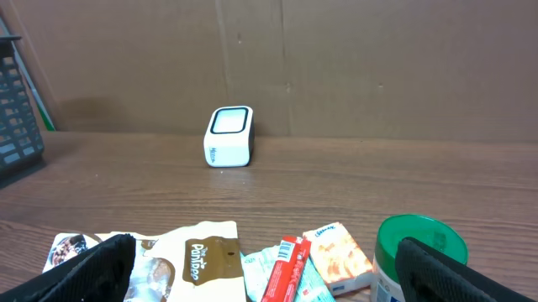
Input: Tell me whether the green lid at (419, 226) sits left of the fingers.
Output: Nope.
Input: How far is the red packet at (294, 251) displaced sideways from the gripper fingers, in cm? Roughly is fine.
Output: It's 3 centimetres to the right.
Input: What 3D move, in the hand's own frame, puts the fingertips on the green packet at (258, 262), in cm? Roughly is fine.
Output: It's 1 centimetre to the left, 16 centimetres down and 15 centimetres forward in the gripper's frame.
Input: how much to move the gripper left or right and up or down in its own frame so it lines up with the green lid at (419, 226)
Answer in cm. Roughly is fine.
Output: Aligning the claw with the green lid at (419, 226) in the gripper's own frame takes 13 centimetres to the right and 8 centimetres down.
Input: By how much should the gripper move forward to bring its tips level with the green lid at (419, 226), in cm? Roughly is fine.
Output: Around 11 centimetres forward.
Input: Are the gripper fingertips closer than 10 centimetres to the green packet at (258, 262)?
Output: Nope.
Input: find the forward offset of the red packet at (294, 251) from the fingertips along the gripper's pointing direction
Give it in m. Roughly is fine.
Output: Looks like 0.15 metres.
